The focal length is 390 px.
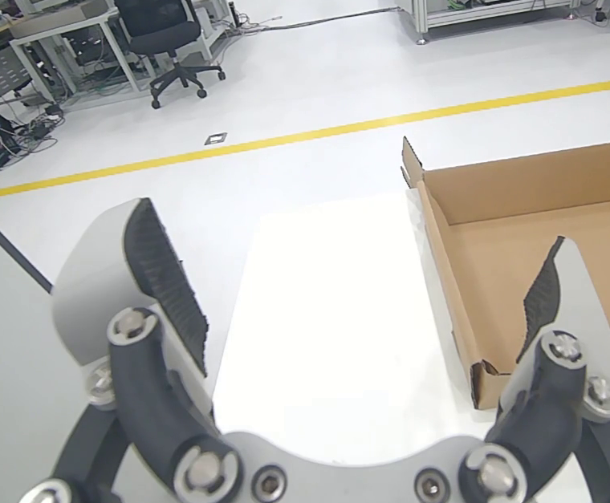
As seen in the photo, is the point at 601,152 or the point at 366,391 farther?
the point at 601,152

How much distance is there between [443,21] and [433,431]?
3215 millimetres

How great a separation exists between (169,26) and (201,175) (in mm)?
1647

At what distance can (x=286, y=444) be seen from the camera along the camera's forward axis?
0.304 meters

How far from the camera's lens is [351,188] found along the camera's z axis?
5.596ft

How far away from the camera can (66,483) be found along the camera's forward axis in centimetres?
7.6

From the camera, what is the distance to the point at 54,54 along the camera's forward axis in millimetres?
3574

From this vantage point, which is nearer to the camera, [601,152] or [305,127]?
[601,152]

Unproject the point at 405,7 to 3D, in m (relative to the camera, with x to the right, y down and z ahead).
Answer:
(0.813, -1.999, 2.883)

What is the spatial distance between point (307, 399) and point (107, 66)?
444.3 cm

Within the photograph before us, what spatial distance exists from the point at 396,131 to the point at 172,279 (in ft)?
6.570

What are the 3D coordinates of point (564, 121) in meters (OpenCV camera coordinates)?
(1.258, -0.626, 1.667)

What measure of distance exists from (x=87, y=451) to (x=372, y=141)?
1.977 metres

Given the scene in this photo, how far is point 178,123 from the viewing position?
8.736 feet

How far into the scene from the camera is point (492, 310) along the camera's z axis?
329 mm

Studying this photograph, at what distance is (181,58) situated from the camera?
3.430m

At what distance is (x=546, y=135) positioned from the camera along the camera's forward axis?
162.7 centimetres

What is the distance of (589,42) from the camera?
2.151 metres

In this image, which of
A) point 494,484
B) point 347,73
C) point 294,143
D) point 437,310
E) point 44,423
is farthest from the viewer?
point 347,73

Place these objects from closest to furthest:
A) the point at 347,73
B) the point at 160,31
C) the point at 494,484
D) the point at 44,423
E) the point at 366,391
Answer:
the point at 494,484 < the point at 366,391 < the point at 44,423 < the point at 347,73 < the point at 160,31

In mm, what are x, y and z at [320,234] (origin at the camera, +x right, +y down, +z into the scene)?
(19, -20, 464)

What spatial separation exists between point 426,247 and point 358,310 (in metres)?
0.106

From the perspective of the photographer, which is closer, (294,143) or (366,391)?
(366,391)
